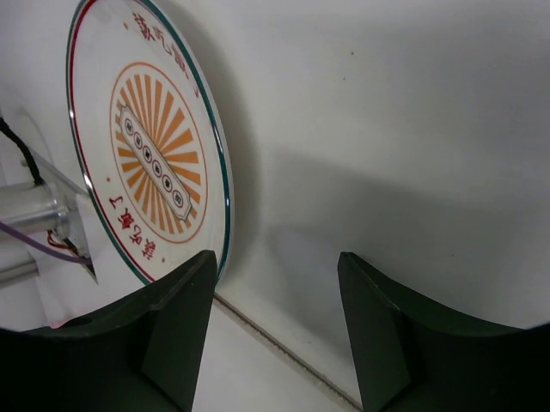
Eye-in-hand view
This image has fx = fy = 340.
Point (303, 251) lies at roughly 16.4 centimeters from the camera.
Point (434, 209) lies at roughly 11.6 centimeters from the camera.
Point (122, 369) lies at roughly 6.2 centimeters from the camera.
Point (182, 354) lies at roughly 9.9 centimeters from the camera.
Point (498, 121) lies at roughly 9.6 centimeters from the camera.
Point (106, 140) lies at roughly 27.1 centimeters from the camera.
